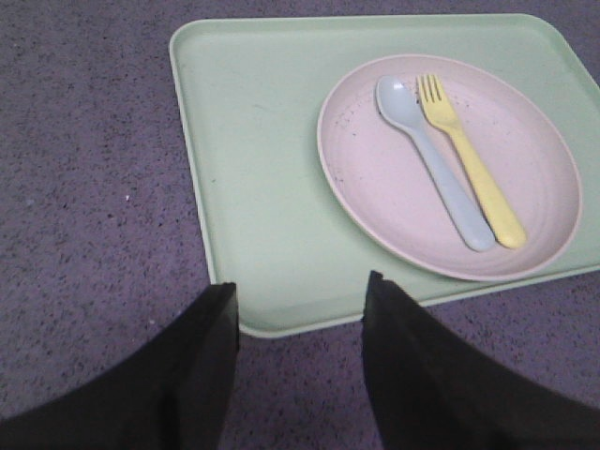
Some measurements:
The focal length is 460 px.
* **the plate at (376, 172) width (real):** 19 cm.
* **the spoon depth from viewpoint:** 37 cm.
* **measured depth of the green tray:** 37 cm.
